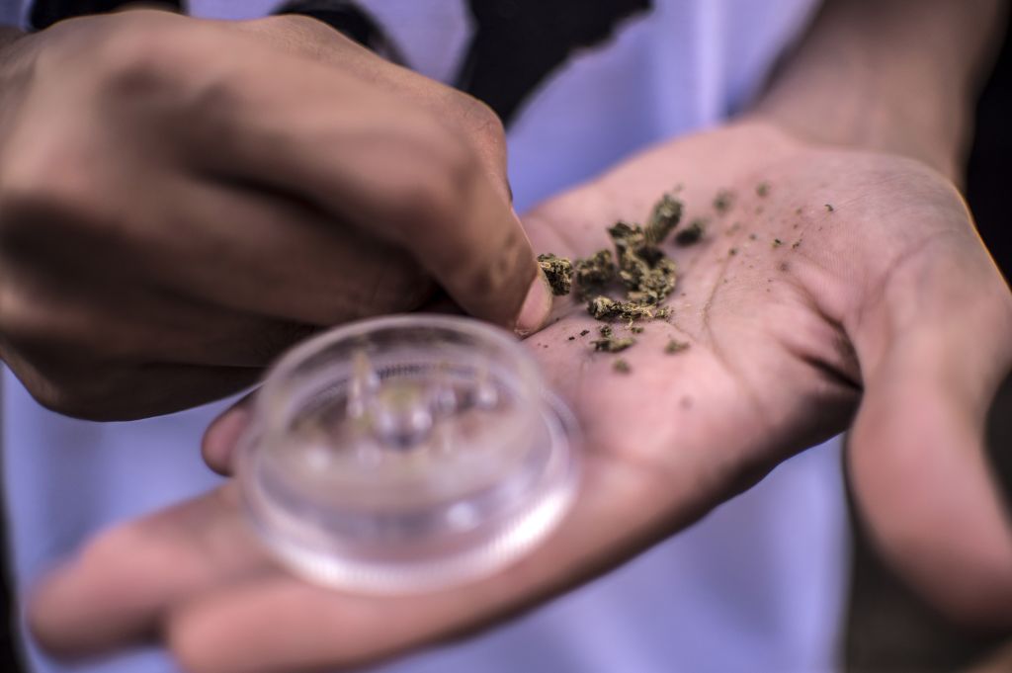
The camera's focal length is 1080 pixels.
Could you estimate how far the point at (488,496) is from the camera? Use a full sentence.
Relative to the camera, the point at (488,496) sits at a depth of 18.4 centimeters.

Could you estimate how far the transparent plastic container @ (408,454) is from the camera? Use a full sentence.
Relative to the camera, the transparent plastic container @ (408,454) sits at a depth of 19.1 centimeters.

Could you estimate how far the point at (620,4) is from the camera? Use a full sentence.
Relative to the camera, the point at (620,4) sits at a depth of 26.9 centimeters.

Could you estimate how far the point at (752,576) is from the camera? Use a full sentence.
Relative to the camera, the point at (752,576) sits at a depth of 27.6 centimeters.

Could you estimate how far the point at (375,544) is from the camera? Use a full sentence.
Relative to the camera, the point at (375,544) sits at a depth of 17.8 centimeters.

